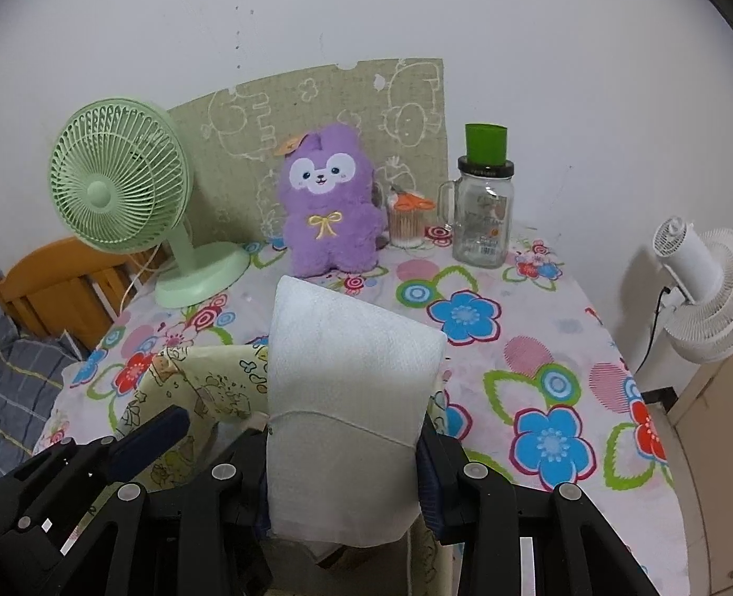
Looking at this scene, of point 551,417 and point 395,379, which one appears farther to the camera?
point 551,417

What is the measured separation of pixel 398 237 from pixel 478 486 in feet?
1.40

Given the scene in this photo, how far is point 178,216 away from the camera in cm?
34.6

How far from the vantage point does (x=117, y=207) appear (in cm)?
28.5

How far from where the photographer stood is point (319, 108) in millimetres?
431

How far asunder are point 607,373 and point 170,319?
1.800ft

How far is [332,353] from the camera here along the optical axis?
0.10 metres

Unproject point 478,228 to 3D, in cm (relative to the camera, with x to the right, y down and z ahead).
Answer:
(14.2, -9.0, 38.8)

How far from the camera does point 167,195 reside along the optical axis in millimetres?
316

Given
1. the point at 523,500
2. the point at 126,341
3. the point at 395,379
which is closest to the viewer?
the point at 523,500

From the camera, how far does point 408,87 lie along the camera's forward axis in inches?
16.03

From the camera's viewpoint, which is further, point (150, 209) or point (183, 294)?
point (183, 294)

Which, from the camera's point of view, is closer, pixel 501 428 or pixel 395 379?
pixel 395 379

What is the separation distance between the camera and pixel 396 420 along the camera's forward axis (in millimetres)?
97

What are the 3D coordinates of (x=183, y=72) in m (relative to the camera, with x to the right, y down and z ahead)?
(-0.288, -0.382, 0.372)

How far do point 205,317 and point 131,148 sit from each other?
24.2 centimetres

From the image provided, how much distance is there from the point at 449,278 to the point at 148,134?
40.0 centimetres

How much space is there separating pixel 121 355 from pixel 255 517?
42.8 cm

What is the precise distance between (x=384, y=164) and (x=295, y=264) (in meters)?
0.21

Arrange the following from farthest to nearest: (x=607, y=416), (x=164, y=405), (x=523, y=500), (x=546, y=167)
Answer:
(x=546, y=167) → (x=607, y=416) → (x=164, y=405) → (x=523, y=500)

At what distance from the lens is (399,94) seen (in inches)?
16.34

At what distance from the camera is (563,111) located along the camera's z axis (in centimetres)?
39.6

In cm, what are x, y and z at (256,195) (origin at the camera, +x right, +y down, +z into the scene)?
(-18.7, -18.0, 51.7)
